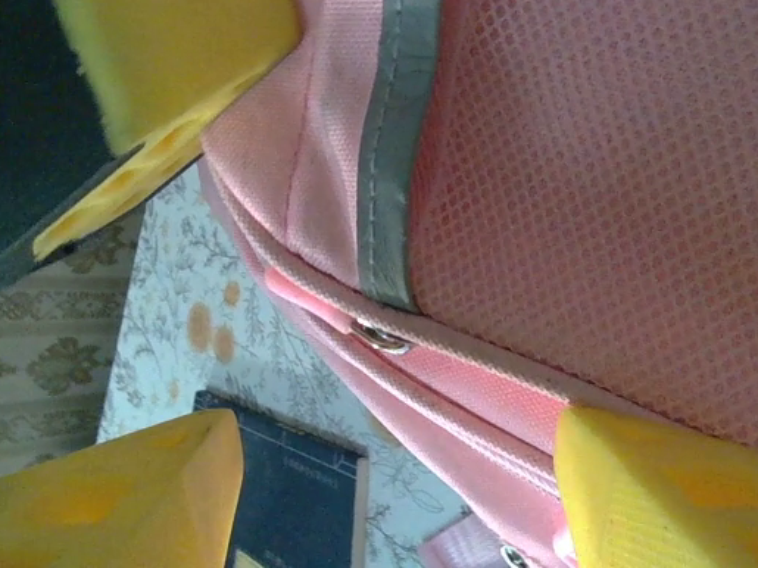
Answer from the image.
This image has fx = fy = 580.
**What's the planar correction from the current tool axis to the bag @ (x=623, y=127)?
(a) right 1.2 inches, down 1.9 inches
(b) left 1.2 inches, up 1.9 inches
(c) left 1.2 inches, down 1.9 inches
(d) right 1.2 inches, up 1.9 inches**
d

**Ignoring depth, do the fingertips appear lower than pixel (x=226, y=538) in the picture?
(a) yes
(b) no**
b

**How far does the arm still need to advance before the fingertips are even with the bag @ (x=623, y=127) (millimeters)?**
7 millimeters

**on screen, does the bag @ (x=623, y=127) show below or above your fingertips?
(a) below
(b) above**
b

